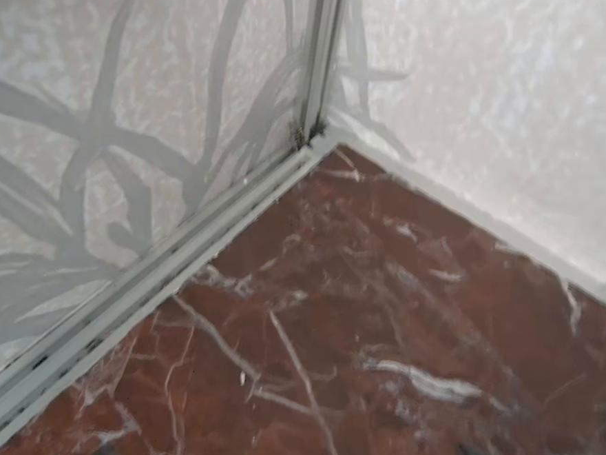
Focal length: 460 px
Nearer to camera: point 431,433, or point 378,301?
The closer one is point 431,433.

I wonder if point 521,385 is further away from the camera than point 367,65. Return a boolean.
False

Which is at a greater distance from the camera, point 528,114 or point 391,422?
Point 528,114, it's more distant.

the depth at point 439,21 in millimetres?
About 469 millimetres.

